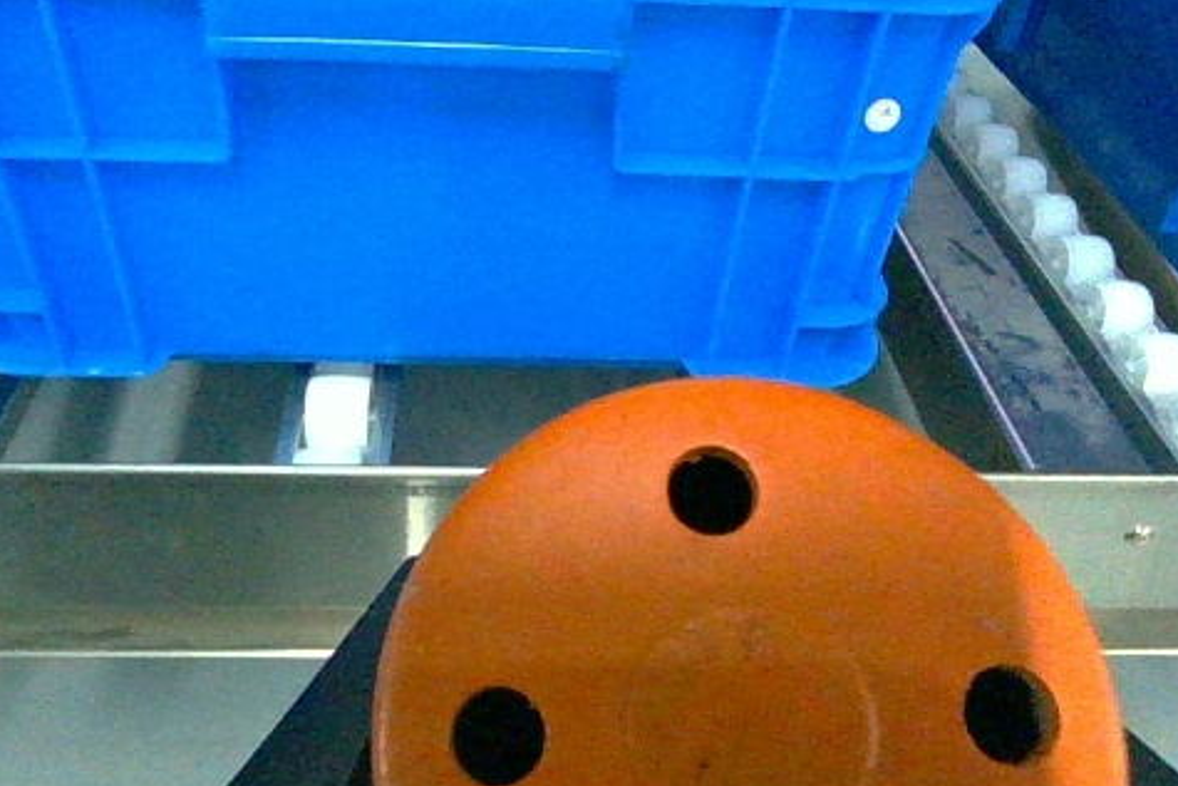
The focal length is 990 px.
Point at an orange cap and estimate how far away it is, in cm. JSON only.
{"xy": [747, 705], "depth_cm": 6.3}
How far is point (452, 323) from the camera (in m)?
0.32
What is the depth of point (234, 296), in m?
0.31
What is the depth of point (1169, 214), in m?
0.44
